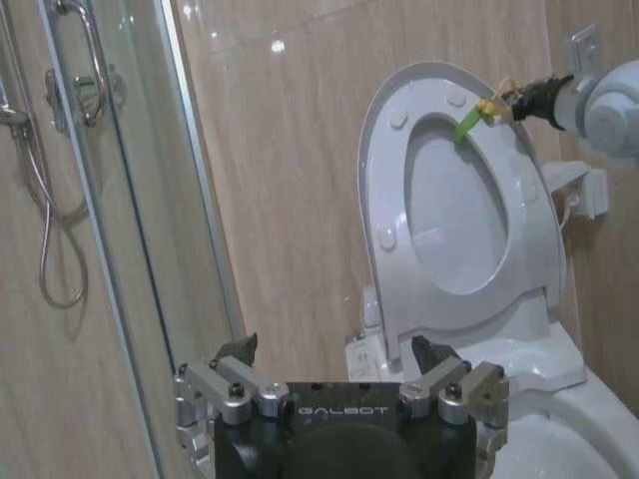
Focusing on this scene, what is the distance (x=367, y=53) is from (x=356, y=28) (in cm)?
6.5

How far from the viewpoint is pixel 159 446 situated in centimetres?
54.4

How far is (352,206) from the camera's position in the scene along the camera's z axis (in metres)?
0.996

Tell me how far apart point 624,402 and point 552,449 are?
581 millimetres

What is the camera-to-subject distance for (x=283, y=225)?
39.51 inches

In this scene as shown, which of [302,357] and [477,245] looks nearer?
[477,245]

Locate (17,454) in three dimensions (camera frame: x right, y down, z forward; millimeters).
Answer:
(-968, 510, 1036)

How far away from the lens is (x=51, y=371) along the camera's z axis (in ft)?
3.410

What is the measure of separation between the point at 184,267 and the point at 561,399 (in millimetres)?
804

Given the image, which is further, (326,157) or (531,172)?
(326,157)

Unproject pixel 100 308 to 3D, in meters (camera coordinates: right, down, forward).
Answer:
(-0.710, 0.161, 1.038)

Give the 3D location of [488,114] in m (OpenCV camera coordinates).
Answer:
(0.355, -0.204, 0.684)

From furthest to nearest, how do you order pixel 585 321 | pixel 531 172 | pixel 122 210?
pixel 585 321, pixel 531 172, pixel 122 210

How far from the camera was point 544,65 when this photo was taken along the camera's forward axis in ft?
3.156

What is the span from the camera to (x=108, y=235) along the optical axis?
52.5 centimetres

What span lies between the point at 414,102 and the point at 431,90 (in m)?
0.044

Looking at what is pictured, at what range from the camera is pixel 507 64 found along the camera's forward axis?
967 millimetres

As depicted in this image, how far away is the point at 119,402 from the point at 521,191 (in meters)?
1.225

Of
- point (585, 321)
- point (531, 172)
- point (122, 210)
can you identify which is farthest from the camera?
point (585, 321)

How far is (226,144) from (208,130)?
65 mm

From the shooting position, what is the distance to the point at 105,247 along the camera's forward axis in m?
0.511

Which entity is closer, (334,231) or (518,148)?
(518,148)

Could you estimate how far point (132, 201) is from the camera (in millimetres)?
579
